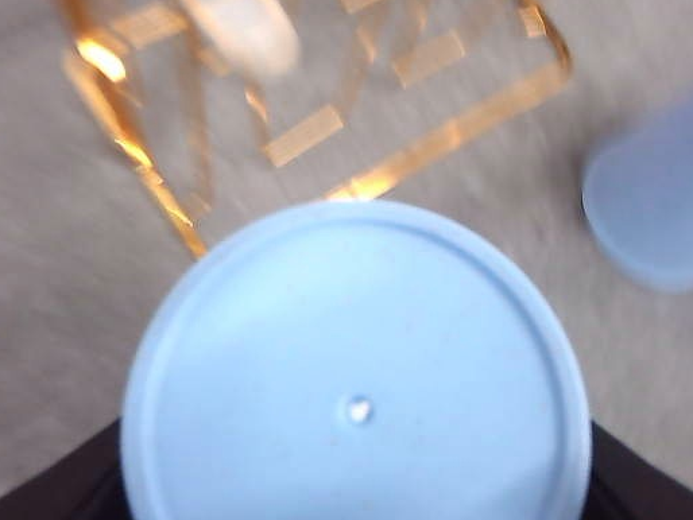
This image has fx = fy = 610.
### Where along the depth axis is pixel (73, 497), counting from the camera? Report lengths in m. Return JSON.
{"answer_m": 0.067}

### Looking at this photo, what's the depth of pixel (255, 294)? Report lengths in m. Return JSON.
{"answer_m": 0.077}

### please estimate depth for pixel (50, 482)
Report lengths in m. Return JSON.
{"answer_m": 0.070}

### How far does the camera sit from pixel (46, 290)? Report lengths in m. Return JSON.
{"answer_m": 0.277}

